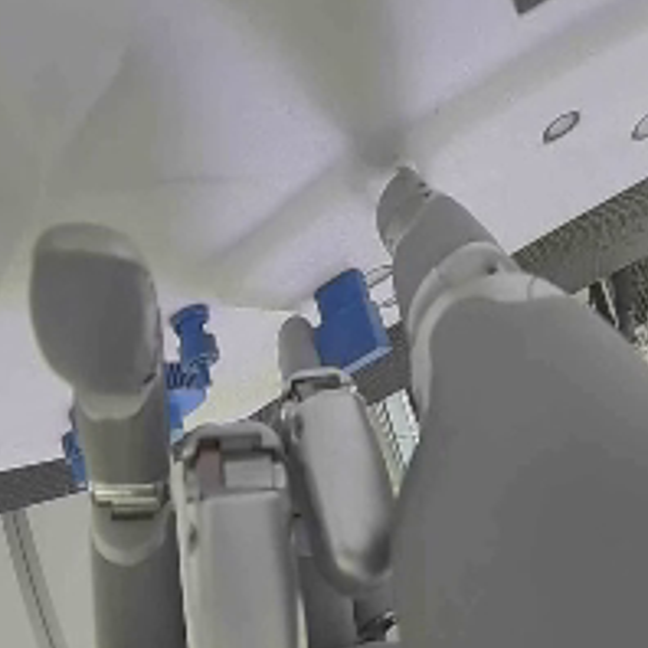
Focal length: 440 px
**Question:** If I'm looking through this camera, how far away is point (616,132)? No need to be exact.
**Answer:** 130 mm.

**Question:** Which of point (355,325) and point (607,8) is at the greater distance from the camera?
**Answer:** Point (355,325).

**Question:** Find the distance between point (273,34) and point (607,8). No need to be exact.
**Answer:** 80 mm.

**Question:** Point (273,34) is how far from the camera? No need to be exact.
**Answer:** 73 mm.

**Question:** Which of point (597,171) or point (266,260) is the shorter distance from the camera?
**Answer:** Point (266,260).

